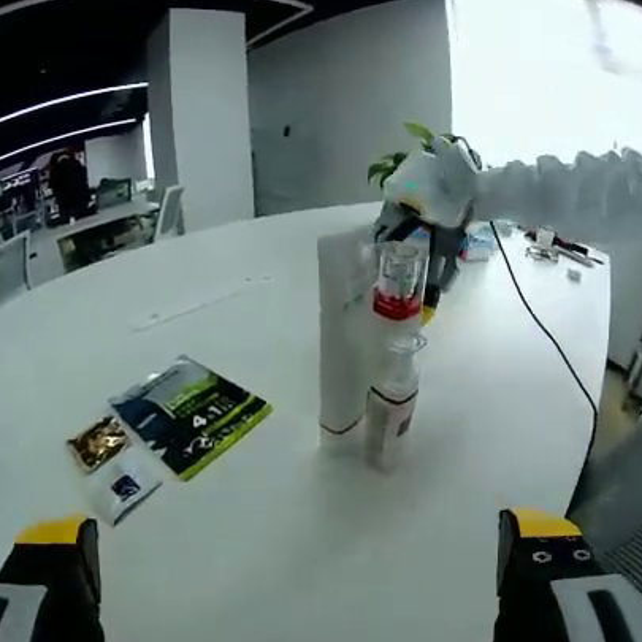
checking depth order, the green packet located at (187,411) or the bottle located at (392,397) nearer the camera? The bottle
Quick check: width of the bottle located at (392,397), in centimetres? Roughly 3.5 centimetres
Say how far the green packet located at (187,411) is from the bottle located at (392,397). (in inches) Roughly 8.4 inches
